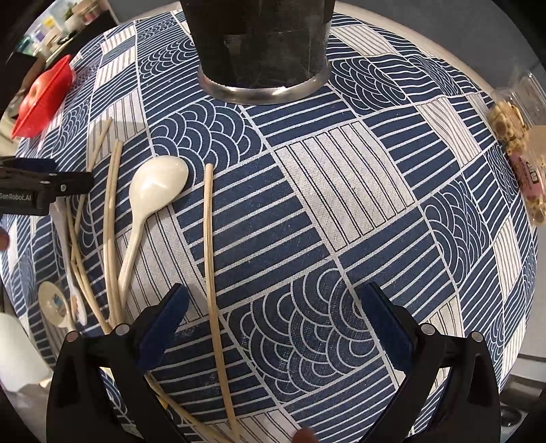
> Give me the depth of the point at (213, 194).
About 4.8 inches.
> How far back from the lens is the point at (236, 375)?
About 4.0 inches.
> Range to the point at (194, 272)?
About 4.5 inches.
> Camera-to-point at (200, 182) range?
About 4.9 inches.
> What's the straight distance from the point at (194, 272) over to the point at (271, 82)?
About 5.3 inches.
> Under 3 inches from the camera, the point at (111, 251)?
No.
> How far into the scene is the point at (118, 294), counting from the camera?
About 4.3 inches.
